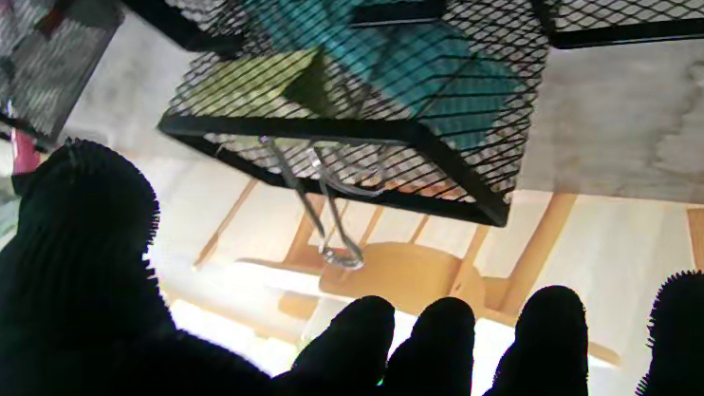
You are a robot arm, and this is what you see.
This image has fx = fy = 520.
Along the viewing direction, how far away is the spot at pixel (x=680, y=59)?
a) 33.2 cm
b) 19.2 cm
b
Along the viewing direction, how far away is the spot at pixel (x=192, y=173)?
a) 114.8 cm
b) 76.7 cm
b
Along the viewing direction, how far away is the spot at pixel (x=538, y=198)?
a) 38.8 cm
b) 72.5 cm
a
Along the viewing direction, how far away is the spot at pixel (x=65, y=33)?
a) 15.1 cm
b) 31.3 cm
b
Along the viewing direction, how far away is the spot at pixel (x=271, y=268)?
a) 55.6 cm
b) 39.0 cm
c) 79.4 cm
a
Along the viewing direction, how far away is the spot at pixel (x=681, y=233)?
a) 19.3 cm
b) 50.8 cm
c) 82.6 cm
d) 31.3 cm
d
